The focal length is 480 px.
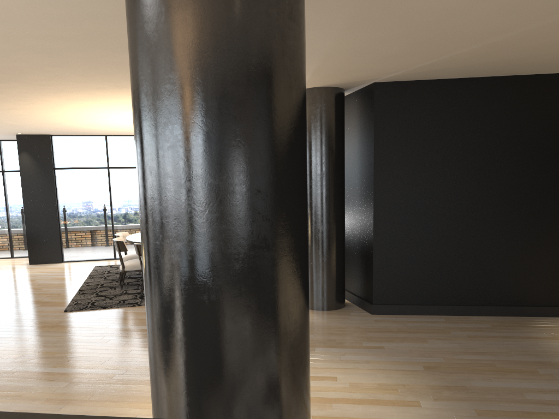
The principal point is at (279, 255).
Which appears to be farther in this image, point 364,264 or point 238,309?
point 364,264

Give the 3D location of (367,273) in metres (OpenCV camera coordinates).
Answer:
(1.09, 0.22, 5.98)

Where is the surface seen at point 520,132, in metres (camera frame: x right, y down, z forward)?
(2.69, -1.37, 5.38)

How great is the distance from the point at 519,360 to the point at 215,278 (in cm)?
339

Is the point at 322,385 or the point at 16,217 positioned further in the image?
the point at 16,217

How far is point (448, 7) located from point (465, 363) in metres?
2.86

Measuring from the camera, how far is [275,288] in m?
2.25

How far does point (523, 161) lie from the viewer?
17.8ft

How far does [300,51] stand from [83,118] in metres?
6.66

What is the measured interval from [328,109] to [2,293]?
5.78 metres

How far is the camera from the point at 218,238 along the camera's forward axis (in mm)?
2072

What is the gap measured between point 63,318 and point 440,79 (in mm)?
5334

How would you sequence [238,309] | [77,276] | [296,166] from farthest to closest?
[77,276] > [296,166] > [238,309]

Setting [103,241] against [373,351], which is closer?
[373,351]

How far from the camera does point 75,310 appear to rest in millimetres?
6387

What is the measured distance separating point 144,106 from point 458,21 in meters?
2.57

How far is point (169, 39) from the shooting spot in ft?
6.33

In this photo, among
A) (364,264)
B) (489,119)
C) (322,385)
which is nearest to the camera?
(322,385)

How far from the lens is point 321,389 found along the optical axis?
3.79 m

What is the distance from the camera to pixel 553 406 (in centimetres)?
343

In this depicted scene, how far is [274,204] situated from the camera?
2.19 meters

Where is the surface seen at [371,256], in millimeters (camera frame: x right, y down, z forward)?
(1116, 6, 5847)

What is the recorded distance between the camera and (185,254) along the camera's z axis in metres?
2.06
